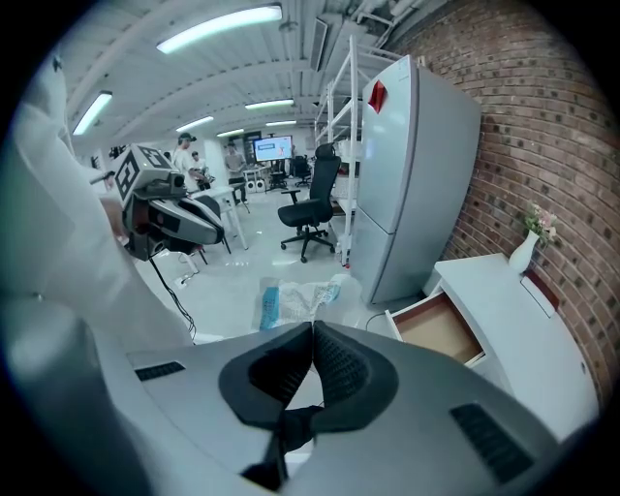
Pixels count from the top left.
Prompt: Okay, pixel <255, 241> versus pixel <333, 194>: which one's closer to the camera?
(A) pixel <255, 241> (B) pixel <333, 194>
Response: B

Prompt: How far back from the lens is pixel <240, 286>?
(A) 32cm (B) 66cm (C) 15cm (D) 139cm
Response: D

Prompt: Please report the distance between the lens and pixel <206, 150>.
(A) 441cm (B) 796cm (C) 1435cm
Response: A

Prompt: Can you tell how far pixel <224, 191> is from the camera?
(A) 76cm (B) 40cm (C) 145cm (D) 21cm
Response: C

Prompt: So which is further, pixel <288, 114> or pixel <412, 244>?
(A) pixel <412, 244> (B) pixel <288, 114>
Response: B

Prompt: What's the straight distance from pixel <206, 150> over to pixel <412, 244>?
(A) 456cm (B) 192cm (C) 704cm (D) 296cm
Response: C

